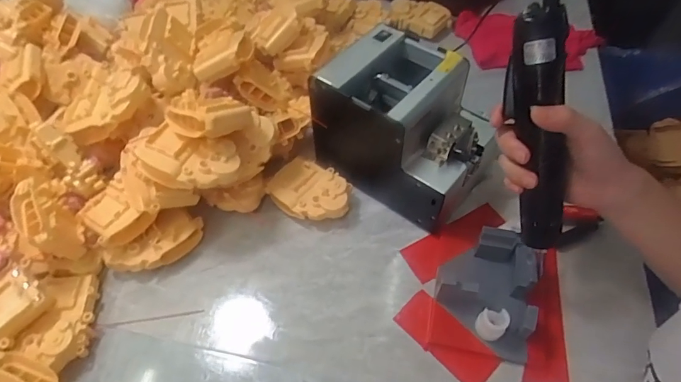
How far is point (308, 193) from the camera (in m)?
0.496
